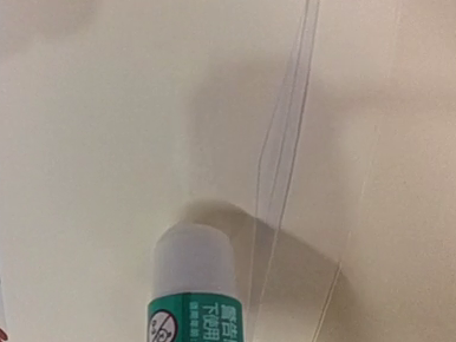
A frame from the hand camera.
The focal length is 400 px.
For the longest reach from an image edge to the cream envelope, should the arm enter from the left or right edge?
right
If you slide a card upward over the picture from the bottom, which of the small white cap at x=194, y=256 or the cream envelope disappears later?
the cream envelope
